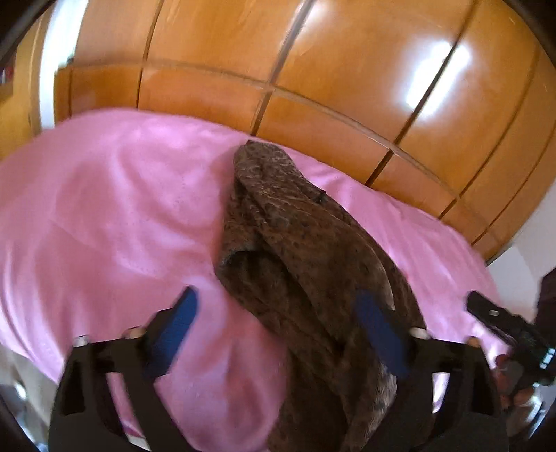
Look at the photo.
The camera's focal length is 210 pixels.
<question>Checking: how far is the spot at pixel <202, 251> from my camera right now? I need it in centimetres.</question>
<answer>24.5 centimetres</answer>
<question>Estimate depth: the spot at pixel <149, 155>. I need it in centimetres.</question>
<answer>31.8 centimetres</answer>
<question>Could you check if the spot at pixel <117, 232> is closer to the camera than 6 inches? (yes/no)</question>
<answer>No</answer>
